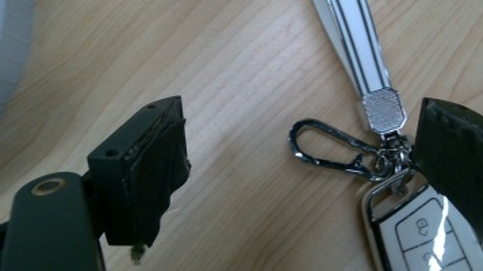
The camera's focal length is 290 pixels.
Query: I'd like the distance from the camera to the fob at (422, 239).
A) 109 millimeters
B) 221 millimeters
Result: A
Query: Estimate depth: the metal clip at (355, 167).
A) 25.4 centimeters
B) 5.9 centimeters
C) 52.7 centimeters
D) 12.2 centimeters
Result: D
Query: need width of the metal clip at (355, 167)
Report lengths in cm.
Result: 1.6 centimeters
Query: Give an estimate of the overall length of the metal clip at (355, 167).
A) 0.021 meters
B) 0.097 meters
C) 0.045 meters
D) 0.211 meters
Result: C
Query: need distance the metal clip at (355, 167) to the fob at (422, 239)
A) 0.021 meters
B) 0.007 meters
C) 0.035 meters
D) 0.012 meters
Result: C
